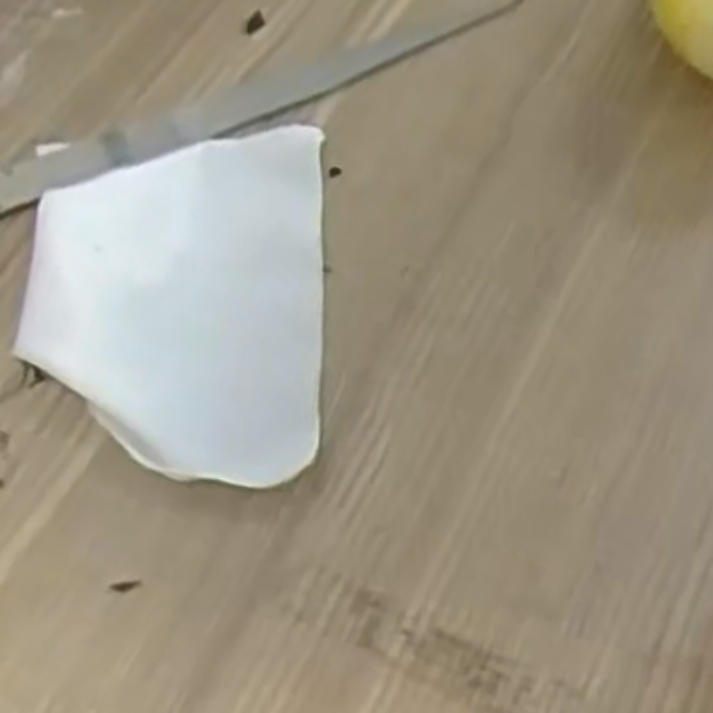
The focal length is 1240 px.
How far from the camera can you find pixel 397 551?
8.08 inches

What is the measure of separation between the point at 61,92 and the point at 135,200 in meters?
0.039

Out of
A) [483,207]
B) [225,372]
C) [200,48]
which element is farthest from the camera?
[200,48]

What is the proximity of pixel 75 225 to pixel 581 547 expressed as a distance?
112 millimetres

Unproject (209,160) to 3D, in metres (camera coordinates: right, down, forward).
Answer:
(-0.029, -0.039, 0.255)

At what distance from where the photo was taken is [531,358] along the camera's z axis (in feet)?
0.743

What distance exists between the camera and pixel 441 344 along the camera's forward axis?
0.751ft

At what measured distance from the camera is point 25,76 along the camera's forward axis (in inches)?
10.70

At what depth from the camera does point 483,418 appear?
219mm

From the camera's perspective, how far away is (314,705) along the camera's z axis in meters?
0.191

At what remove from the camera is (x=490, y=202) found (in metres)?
0.248

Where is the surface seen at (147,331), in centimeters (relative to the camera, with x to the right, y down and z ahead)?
(-3.7, -0.4, 22.5)

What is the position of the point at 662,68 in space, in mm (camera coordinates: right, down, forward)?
(64, -60, 260)

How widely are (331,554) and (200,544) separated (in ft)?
0.072

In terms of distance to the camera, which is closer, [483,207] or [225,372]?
[225,372]

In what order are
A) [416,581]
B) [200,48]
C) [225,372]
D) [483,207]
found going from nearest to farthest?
[416,581] → [225,372] → [483,207] → [200,48]

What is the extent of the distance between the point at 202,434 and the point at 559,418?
62mm

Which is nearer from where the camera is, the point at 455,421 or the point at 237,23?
the point at 455,421

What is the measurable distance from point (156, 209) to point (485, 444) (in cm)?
8.1

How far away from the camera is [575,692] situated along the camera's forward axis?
190 millimetres

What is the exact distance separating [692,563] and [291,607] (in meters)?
0.067

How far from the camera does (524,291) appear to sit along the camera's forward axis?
23.7cm
